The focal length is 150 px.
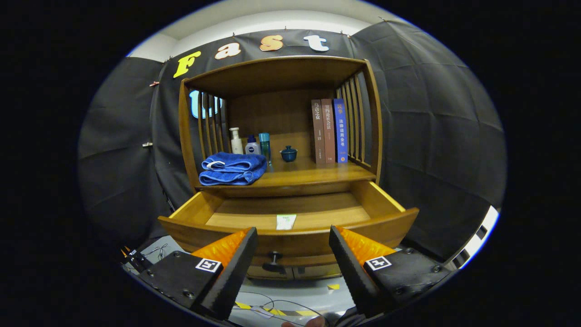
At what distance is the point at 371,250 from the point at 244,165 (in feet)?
1.258

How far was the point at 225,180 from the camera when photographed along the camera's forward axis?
37.2cm

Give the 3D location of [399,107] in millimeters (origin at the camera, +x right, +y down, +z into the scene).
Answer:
(683, -461, 696)

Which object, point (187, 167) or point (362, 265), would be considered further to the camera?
point (187, 167)

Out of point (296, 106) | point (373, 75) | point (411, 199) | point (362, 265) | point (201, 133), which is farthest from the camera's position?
point (411, 199)

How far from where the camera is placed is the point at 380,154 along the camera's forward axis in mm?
346

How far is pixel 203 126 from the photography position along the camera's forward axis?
0.455 m

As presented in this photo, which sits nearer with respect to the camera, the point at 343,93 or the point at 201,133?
the point at 201,133

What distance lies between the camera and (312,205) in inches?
17.65

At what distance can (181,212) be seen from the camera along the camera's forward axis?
269 mm

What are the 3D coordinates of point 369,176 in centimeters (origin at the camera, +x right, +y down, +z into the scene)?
(20.3, 2.2, 36.5)

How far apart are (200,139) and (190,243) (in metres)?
0.375

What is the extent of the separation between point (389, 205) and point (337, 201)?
0.204 m

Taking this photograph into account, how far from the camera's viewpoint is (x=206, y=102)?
17.04 inches

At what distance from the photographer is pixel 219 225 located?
35.2 cm

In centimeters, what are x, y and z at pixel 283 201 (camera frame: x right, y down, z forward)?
(-3.3, 12.3, 48.5)

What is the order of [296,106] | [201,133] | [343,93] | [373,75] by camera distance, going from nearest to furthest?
[373,75] < [201,133] < [343,93] < [296,106]

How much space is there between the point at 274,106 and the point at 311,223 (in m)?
0.577

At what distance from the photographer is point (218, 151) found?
21.47 inches

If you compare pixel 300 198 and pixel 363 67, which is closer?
pixel 363 67

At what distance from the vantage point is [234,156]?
47.3cm

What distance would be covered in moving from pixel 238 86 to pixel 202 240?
22.43 inches

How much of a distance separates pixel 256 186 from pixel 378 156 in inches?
13.15
